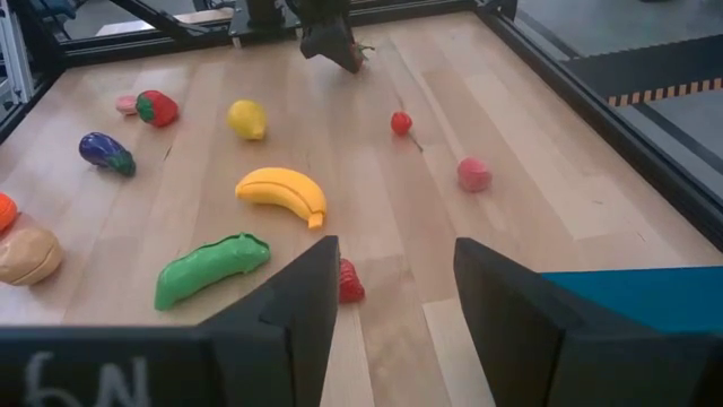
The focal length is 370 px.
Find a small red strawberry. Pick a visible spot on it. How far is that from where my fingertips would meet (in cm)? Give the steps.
Where the fingertips would meet: pixel (395, 263), depth ≈ 10.9 cm
Small red strawberry: pixel (350, 284), depth ≈ 27.2 cm
Forward = object depth - fingertip depth = 27.2 - 10.9 = 16.3 cm
Right of the fingertips ≈ -1.7 cm
Down from the fingertips ≈ 4.3 cm
Total distance = √(forward² + right² + down²) = √(16.3² + (-1.7)² + 4.3²) = 16.9 cm
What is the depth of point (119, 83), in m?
0.568
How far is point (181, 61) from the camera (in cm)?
60.4
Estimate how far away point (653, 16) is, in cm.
251.4
